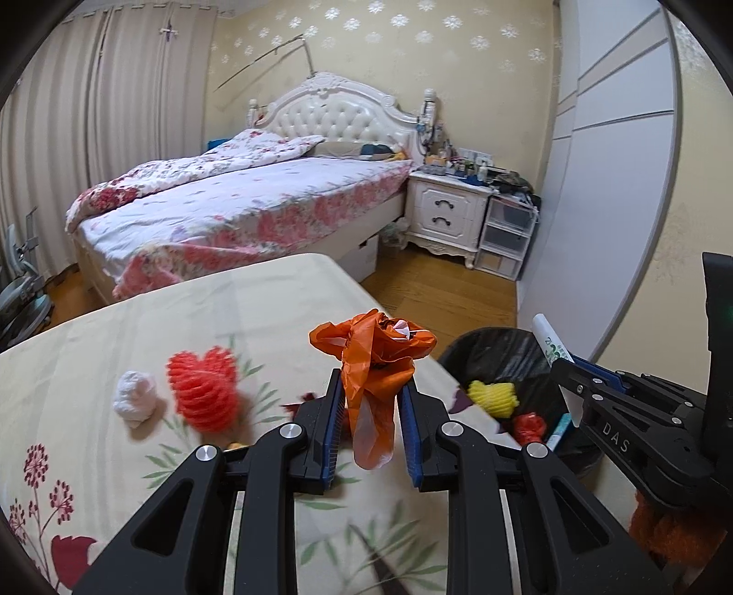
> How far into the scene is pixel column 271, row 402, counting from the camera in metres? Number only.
0.21
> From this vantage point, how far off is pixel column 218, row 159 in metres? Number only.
1.51
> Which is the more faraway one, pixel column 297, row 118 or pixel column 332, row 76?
pixel column 297, row 118
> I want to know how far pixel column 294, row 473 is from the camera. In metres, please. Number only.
0.06
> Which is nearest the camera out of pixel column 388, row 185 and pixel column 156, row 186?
pixel column 156, row 186
